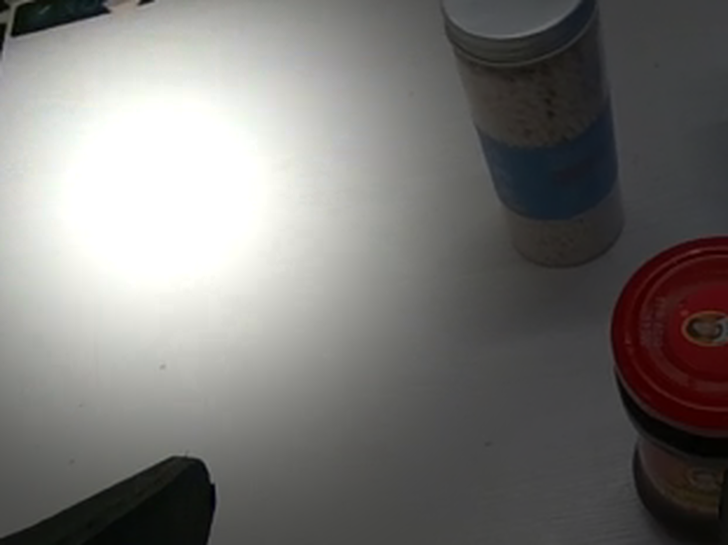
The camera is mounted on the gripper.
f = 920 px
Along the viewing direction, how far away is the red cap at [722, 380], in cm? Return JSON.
{"estimate_cm": 25.2}

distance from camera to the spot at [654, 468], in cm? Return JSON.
{"estimate_cm": 31.1}

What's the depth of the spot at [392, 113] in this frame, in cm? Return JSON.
{"estimate_cm": 54.1}

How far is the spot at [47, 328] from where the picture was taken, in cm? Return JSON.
{"estimate_cm": 53.4}

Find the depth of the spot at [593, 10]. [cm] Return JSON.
{"estimate_cm": 34.2}

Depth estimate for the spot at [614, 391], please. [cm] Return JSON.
{"estimate_cm": 40.3}

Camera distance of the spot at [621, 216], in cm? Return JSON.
{"estimate_cm": 44.1}

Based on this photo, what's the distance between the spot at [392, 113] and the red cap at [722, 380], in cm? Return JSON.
{"estimate_cm": 32.4}

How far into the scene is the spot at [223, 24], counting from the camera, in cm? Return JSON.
{"estimate_cm": 63.1}

